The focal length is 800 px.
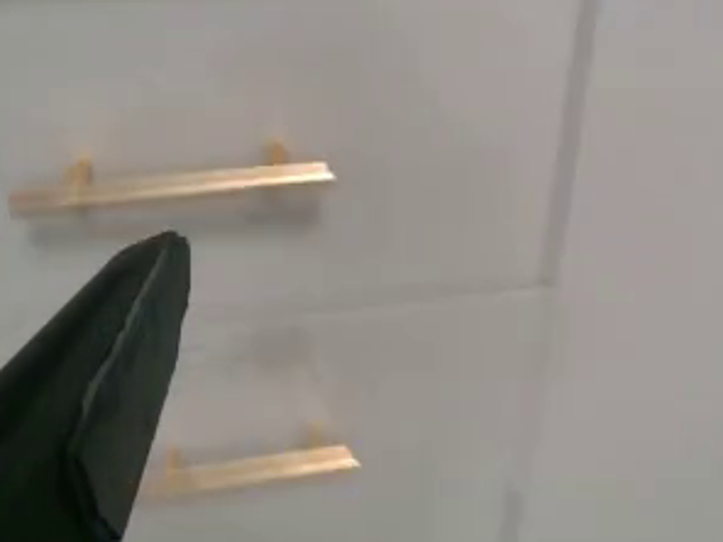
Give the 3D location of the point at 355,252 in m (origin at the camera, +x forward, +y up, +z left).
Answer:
(0.530, 0.012, 0.004)

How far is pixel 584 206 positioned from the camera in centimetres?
53.3

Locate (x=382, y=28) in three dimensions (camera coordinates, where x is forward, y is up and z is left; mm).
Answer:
(426, 130, -11)

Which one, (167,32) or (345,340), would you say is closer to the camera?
(167,32)

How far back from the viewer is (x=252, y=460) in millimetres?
642

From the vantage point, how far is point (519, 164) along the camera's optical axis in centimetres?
50.3

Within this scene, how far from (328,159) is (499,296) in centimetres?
17.9

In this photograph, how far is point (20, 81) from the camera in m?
0.417

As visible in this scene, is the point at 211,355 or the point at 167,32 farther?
the point at 211,355

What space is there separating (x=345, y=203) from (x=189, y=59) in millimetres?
132

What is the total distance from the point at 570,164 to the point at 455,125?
8.7cm

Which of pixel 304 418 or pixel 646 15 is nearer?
pixel 646 15

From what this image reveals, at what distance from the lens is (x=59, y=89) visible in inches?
16.66

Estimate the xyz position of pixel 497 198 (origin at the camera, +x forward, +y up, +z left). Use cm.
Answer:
(51.9, 4.7, -8.9)

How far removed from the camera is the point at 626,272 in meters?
0.576

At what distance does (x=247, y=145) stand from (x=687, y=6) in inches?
10.36

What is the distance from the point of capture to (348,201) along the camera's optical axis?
50.1 cm

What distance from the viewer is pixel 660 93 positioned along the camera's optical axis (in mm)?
479

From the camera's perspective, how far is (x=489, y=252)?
549mm

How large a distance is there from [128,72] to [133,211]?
87mm

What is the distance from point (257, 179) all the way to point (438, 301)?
17.8 cm
